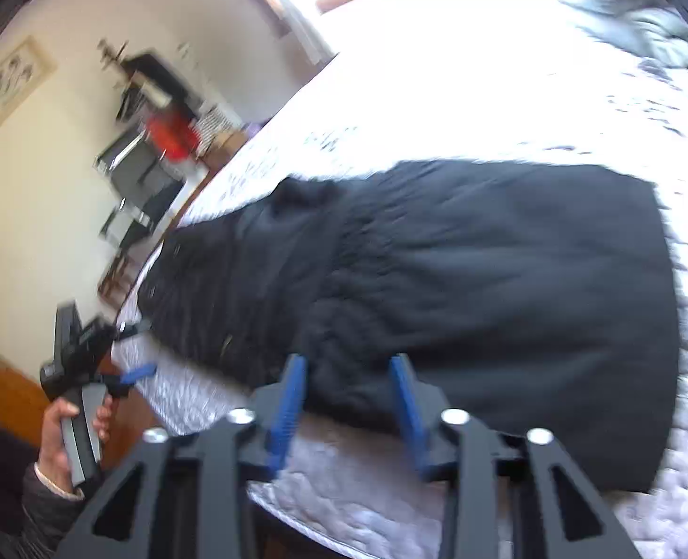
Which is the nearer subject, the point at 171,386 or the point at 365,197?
the point at 365,197

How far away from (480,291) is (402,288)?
4.8 cm

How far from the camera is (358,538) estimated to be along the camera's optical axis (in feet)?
0.444

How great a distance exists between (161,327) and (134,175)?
61.07 inches

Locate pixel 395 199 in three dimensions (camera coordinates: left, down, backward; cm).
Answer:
(-4.0, -6.4, -22.3)

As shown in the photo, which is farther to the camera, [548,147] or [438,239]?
[548,147]

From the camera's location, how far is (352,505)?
15.5cm

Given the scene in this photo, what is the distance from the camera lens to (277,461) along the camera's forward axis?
2.54 inches

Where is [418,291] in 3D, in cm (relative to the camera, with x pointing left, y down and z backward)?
(-4.4, 0.7, -16.8)

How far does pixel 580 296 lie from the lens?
0.116 metres

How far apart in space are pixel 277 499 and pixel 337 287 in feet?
0.595

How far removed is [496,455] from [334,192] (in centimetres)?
26.5

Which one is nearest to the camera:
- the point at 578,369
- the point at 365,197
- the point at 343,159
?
the point at 578,369

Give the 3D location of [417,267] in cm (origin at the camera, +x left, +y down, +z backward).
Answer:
(-4.5, -0.8, -17.7)

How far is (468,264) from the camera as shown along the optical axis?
16.0 centimetres

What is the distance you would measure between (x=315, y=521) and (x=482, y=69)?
831mm

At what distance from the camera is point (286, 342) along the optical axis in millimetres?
211

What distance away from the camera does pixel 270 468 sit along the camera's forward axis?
6.1cm

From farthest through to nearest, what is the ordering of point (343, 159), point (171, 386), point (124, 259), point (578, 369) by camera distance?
point (124, 259) > point (343, 159) > point (171, 386) > point (578, 369)

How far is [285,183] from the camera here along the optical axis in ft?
1.100

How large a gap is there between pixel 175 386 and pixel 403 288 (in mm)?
308

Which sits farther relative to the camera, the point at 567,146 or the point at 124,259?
the point at 124,259

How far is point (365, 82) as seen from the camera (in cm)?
73.6
